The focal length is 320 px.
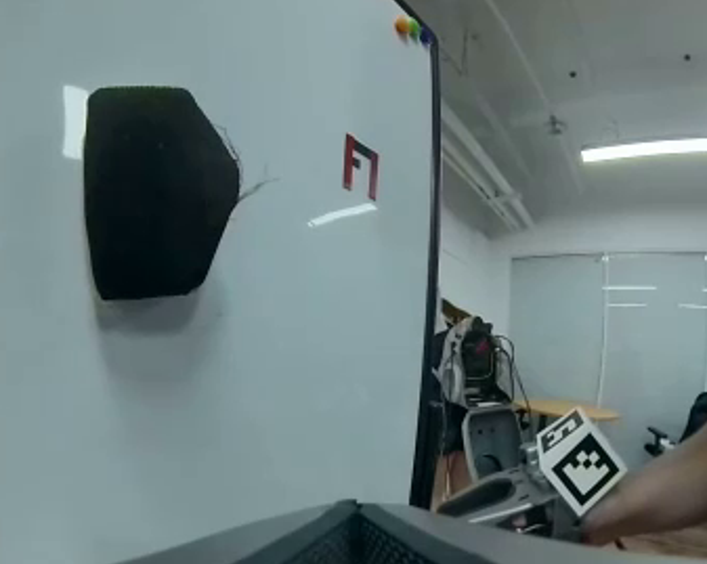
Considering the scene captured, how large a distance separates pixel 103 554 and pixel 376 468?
0.26 meters

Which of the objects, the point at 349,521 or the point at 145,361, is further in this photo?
the point at 145,361

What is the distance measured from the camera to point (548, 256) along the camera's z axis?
11.637ft

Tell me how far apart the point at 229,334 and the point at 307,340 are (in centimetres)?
6.8

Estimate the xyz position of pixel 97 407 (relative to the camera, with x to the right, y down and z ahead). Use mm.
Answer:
(-144, 64, 137)

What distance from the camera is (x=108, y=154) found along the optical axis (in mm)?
128

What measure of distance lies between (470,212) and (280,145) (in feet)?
12.28

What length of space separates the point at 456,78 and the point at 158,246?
9.707 feet

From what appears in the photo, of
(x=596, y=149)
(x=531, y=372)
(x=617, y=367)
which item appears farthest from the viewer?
(x=531, y=372)

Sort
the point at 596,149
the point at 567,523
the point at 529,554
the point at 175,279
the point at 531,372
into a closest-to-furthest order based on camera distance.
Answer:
the point at 529,554, the point at 175,279, the point at 567,523, the point at 596,149, the point at 531,372

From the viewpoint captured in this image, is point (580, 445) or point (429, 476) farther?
point (429, 476)

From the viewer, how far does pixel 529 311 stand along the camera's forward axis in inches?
139.94

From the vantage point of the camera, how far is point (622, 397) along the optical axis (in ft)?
8.71

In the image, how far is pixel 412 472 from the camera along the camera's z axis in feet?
1.15

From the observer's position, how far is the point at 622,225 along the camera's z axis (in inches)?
120.84

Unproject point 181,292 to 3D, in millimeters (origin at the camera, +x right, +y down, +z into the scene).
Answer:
(-93, 3, 160)

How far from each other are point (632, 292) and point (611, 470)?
12.700 feet

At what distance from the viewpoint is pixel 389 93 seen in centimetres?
36.6

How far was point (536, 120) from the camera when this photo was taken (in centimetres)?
270.3

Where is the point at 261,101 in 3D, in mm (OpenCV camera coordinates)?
(-71, -144, 237)

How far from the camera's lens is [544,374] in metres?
3.25

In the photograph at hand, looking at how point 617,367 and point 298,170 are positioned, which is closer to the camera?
point 298,170

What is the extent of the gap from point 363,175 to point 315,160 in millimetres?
62
